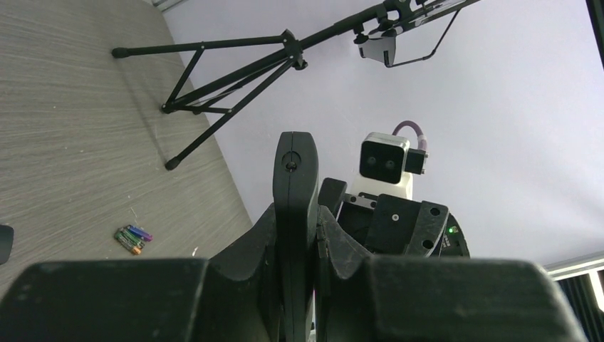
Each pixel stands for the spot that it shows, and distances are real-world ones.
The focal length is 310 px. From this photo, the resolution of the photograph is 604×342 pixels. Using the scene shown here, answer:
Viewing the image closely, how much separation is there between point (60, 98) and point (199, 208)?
12.11 inches

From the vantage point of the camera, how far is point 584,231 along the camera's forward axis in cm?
78.2

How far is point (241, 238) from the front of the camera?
0.098 meters

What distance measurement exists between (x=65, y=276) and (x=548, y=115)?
0.958 metres

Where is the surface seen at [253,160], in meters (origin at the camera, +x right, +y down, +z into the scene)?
(-0.135, -0.031, 0.851)

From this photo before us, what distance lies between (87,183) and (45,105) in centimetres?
11.0

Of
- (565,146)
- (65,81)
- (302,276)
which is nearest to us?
(302,276)

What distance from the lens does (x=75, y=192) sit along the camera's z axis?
38.8cm

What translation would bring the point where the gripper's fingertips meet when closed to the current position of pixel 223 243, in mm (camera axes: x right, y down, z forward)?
(-171, 140, 529)

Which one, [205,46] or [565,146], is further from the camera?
[565,146]

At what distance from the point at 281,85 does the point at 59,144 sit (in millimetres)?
525

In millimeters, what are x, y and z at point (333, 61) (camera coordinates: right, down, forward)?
(80, -279, 779)

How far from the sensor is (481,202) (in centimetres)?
80.1

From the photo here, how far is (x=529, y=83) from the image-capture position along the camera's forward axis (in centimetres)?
73.4

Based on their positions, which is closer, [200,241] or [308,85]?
[200,241]

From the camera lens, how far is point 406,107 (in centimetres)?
78.0

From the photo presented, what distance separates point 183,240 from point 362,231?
0.390m

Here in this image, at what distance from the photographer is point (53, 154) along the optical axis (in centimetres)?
37.7

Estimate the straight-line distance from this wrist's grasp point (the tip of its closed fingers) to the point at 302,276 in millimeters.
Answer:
52

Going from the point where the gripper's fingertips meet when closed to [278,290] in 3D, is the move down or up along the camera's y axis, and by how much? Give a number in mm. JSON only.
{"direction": "down", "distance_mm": 22}

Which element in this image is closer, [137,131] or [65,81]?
[65,81]

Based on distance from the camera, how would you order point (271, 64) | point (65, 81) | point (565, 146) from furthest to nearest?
point (565, 146), point (271, 64), point (65, 81)

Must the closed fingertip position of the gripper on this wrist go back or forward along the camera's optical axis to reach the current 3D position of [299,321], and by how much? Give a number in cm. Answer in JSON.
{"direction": "back", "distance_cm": 3.5}

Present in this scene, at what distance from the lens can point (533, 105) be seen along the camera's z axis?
742mm

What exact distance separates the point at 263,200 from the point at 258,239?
77.7 cm

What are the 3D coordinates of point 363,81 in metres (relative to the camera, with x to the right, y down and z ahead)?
(0.156, -0.229, 0.780)

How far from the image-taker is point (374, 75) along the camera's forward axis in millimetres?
774
